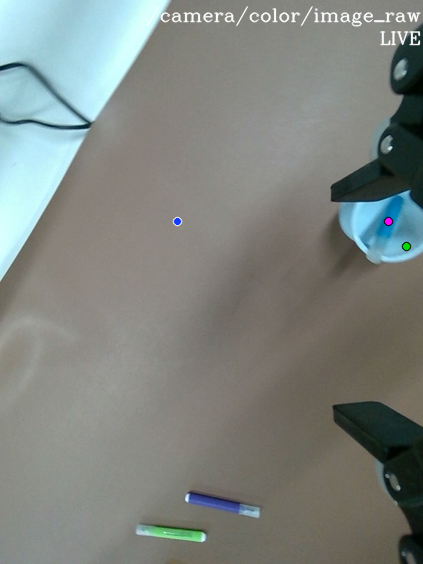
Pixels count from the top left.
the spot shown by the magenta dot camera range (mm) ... 401
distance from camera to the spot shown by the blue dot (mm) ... 500
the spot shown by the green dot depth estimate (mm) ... 394
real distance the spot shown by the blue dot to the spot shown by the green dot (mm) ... 300
